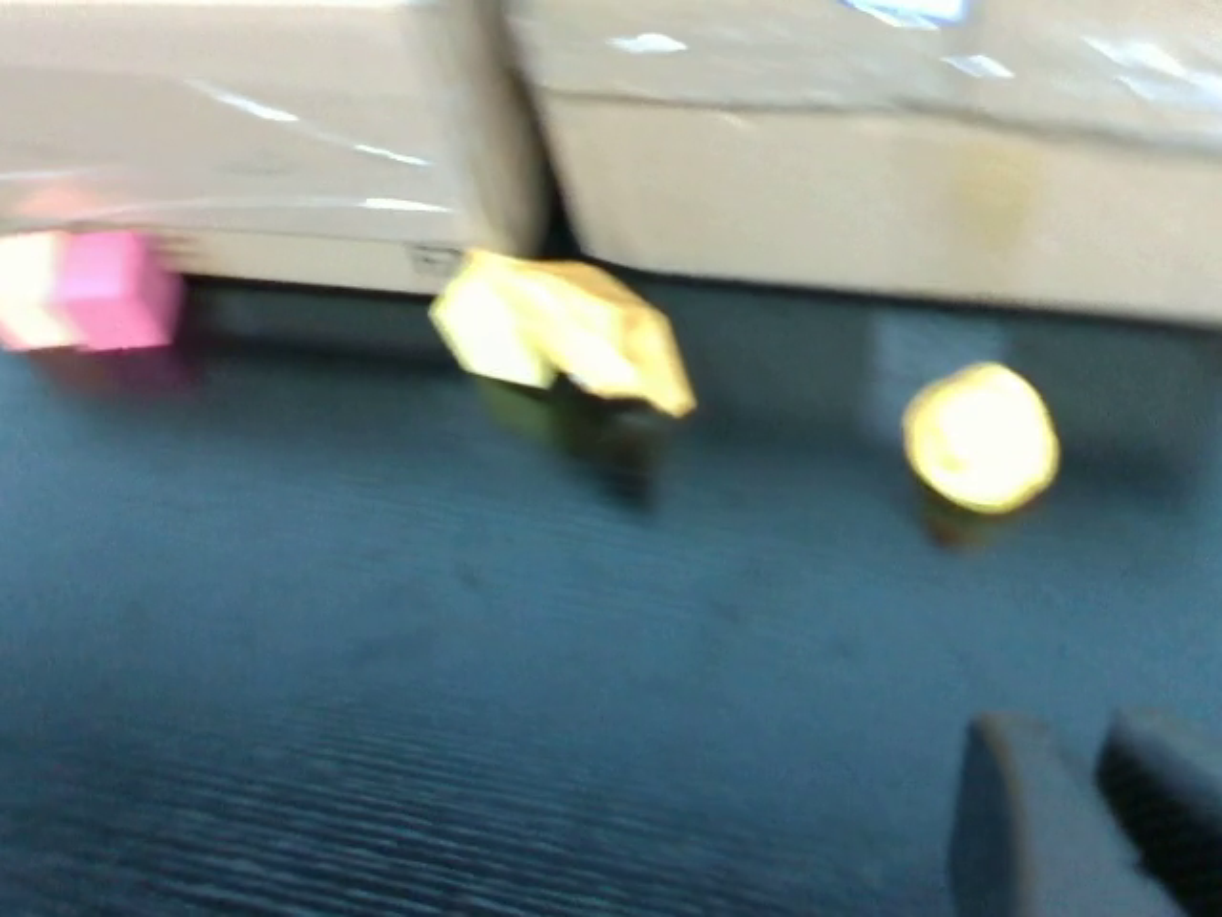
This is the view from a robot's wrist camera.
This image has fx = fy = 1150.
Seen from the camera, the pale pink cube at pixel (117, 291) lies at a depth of 0.499 m.
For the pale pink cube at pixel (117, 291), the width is 0.057 m.
